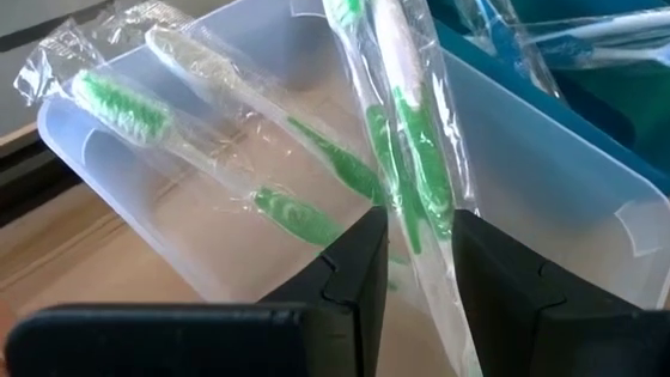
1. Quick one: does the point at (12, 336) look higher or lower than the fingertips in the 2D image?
lower
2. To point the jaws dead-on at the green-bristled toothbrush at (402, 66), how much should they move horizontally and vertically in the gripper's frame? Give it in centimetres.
left: 0.4 centimetres, up: 3.9 centimetres
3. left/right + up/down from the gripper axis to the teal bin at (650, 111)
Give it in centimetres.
right: 15.7 centimetres, up: 0.4 centimetres
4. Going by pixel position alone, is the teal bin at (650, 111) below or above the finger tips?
above
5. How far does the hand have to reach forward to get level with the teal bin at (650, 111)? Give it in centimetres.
14.4 centimetres
